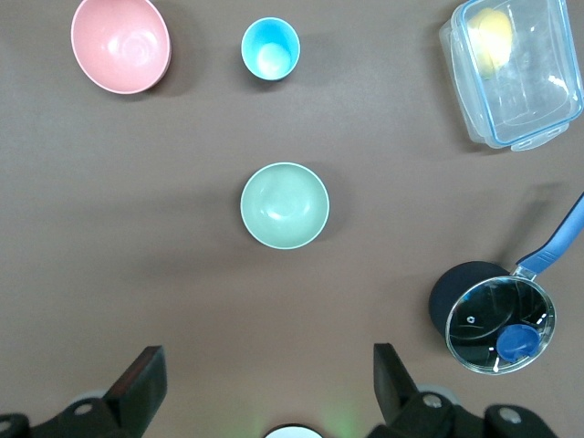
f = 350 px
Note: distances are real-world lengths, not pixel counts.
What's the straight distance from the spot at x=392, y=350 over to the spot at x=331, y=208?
Best guess: 464mm.
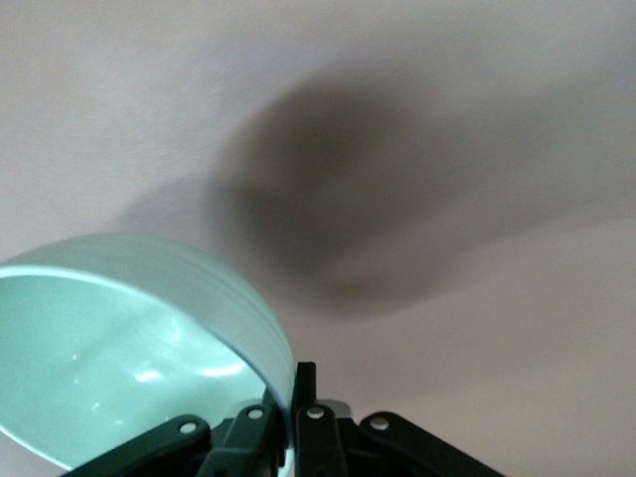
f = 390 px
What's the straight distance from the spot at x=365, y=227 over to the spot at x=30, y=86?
Best guess: 192mm.
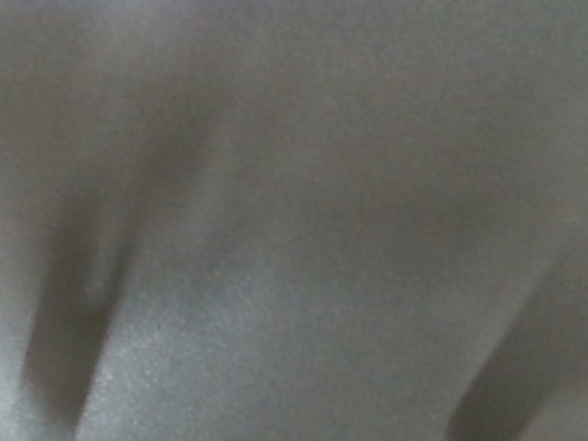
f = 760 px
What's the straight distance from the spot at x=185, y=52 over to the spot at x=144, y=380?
Best guess: 66mm.
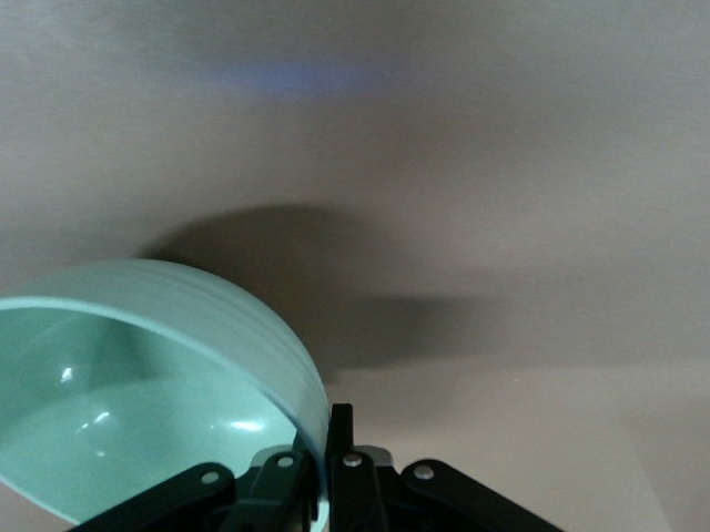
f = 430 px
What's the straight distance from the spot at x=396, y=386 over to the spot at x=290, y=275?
Best guess: 70mm.
